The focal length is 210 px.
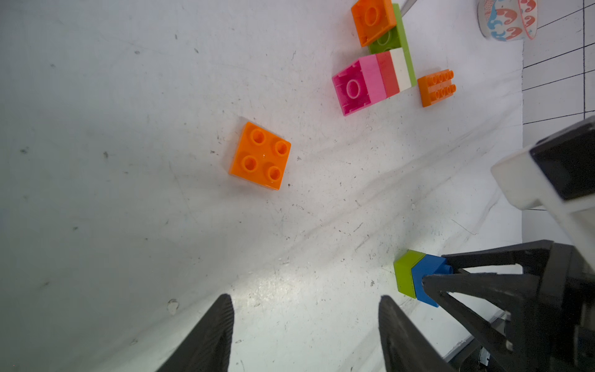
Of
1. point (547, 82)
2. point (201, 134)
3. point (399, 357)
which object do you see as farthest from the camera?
point (547, 82)

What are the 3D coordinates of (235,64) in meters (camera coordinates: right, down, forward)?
(-0.045, -0.071, 0.130)

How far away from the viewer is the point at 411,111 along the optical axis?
23.5 centimetres

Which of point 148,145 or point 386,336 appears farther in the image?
point 148,145

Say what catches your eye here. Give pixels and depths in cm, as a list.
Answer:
- orange square brick (260, 157): 12.7 cm
- small orange brick (435, 86): 24.8 cm

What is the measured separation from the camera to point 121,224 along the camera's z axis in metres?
0.100

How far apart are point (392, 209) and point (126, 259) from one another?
8.27 inches

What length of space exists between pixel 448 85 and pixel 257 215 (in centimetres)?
28.2

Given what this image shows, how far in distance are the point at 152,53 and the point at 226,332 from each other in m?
0.131

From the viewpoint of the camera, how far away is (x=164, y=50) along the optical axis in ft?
0.359

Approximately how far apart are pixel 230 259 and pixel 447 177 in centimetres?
28.8

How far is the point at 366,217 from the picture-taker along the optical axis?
0.194 meters

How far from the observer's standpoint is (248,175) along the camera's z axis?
12.4cm

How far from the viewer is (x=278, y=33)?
0.146 metres

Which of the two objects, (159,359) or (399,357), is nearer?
(399,357)

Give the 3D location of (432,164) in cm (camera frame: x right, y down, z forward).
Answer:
(15.4, -2.6, 26.0)

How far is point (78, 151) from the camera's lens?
3.62 inches

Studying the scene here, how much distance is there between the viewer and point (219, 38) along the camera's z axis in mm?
124
